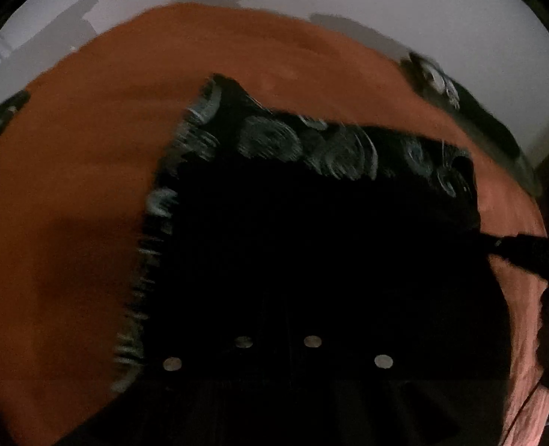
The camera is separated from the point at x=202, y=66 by 22.0 centimeters.
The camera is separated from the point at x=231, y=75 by 21.8 centimeters.
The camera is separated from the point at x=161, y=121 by 16.2 centimeters.
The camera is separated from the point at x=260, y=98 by 20.4 centimeters.
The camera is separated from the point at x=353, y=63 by 34.3 centimeters.
